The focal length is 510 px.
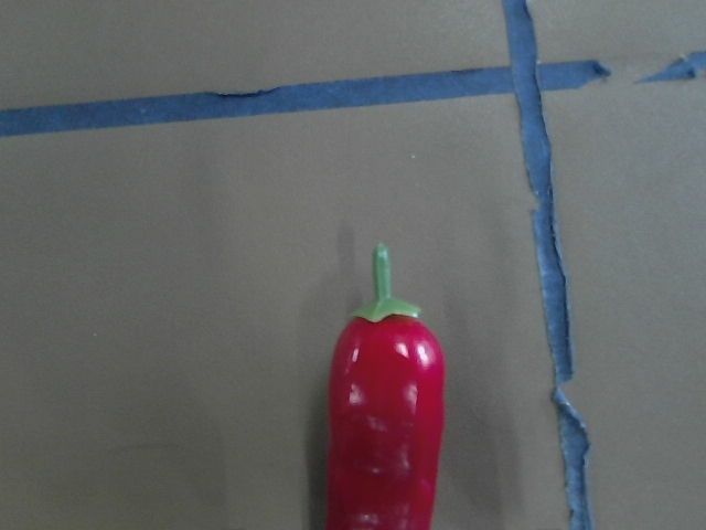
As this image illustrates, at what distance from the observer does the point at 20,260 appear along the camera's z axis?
0.574ft

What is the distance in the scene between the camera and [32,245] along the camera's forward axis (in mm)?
176

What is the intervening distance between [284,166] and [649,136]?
4.99 inches

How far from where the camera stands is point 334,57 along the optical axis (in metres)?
0.182

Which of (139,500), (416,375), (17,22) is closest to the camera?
(416,375)

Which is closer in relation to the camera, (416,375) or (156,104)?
(416,375)

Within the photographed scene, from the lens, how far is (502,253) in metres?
0.172

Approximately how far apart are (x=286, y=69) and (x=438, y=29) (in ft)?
0.184

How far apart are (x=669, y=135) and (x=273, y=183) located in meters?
0.138

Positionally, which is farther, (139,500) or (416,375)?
(139,500)

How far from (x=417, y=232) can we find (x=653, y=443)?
101mm

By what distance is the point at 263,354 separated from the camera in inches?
6.69

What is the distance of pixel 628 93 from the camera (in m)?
0.179

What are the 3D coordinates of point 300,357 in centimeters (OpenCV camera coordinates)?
(-1.7, 2.9, 17.0)

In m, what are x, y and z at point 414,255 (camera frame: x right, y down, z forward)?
(0.020, -0.004, 0.173)

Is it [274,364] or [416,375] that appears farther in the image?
[274,364]

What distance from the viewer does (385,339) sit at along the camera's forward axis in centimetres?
13.8

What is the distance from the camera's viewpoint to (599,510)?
162mm

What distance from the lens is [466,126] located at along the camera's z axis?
7.02 inches

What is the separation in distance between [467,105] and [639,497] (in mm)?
140

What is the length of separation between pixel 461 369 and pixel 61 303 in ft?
0.446

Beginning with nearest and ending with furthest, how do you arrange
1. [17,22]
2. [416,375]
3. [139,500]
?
[416,375] → [139,500] → [17,22]

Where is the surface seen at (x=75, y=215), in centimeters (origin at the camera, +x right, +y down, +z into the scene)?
(-9.6, -1.8, 17.7)
